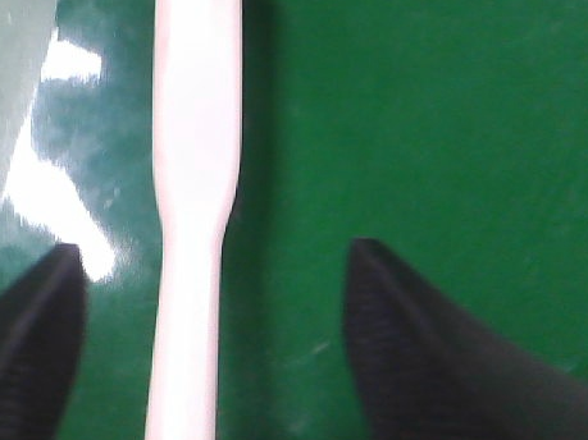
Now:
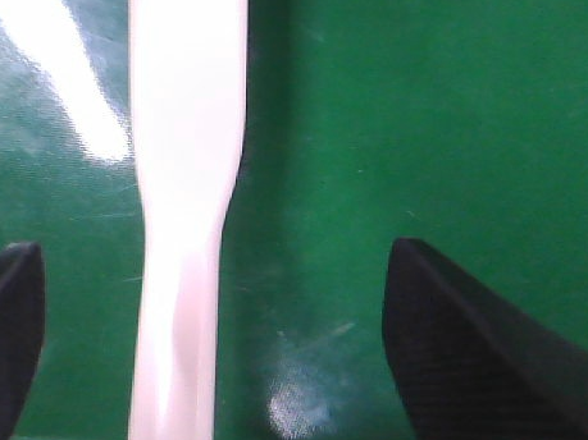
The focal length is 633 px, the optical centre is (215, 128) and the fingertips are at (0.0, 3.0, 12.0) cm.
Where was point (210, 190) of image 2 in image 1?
[213, 192]
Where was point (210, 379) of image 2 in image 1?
[213, 374]
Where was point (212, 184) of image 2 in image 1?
[214, 188]
